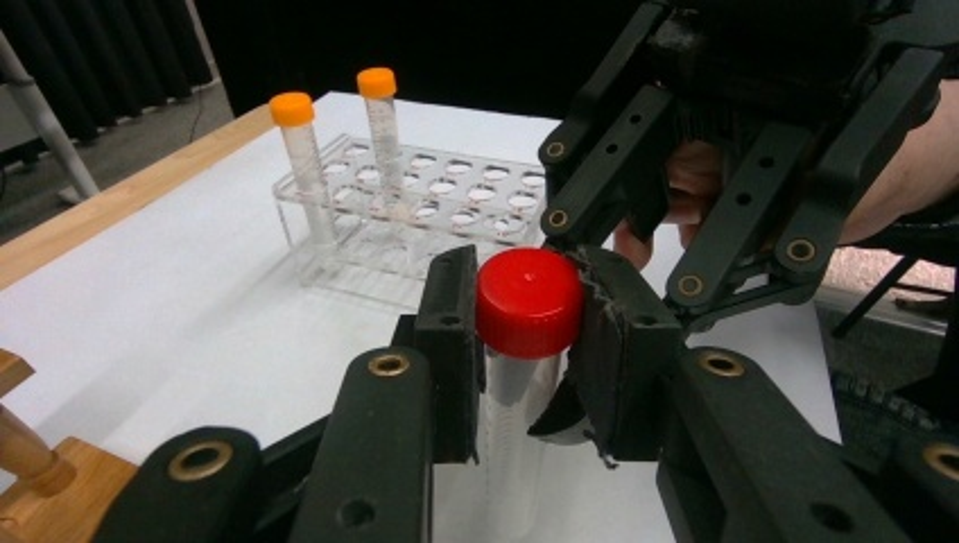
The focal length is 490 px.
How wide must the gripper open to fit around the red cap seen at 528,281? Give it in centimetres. 1.8 centimetres.
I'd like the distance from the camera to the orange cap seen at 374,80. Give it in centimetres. 27.9 centimetres.
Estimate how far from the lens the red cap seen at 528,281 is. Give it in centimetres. 8.6 centimetres.
